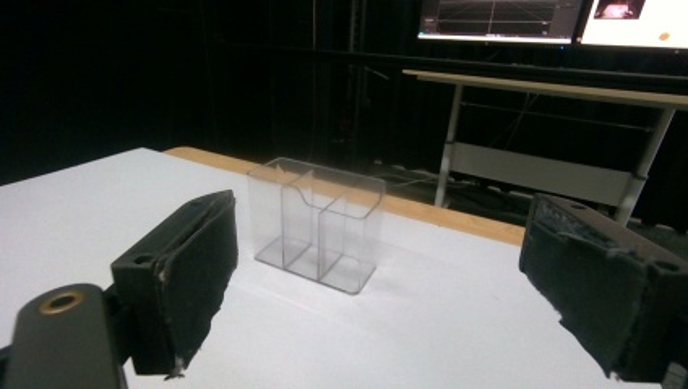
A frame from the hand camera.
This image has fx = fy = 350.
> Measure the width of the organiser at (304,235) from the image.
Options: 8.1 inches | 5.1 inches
5.1 inches
